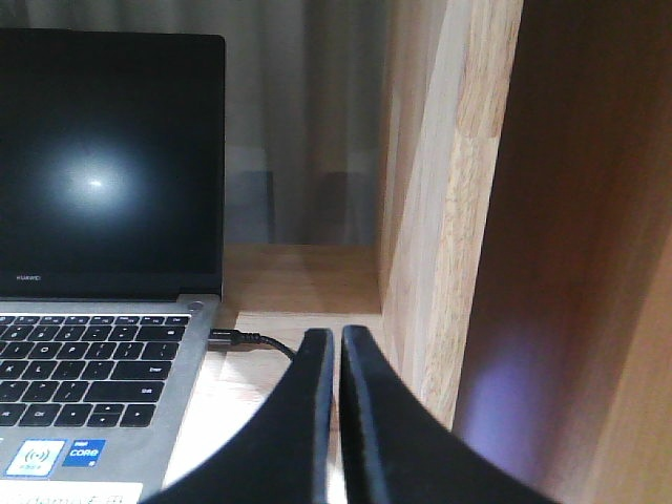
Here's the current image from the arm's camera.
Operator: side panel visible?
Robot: Yes.
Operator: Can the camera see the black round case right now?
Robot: No.
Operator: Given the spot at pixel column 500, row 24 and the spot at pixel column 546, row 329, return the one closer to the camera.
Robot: The spot at pixel column 500, row 24.
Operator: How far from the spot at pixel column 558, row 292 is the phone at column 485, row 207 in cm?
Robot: I don't see the phone anywhere in the frame.
